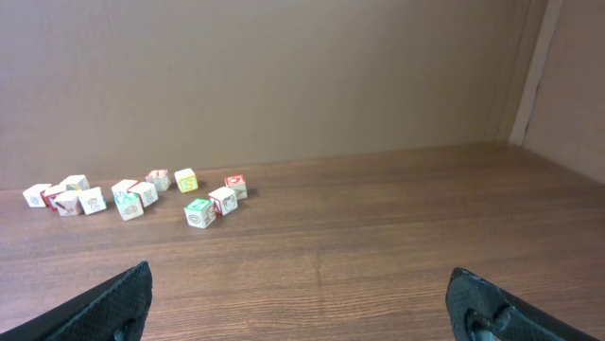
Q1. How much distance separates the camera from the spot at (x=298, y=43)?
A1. ~54.0cm

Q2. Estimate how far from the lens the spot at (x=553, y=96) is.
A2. ~56.8cm

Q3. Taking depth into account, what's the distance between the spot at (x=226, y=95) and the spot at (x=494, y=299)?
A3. ~55.2cm

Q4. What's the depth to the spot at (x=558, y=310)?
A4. ~28.6cm

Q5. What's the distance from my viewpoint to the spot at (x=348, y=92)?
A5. ~58.7cm

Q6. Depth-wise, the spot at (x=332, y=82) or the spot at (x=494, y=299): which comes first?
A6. the spot at (x=494, y=299)

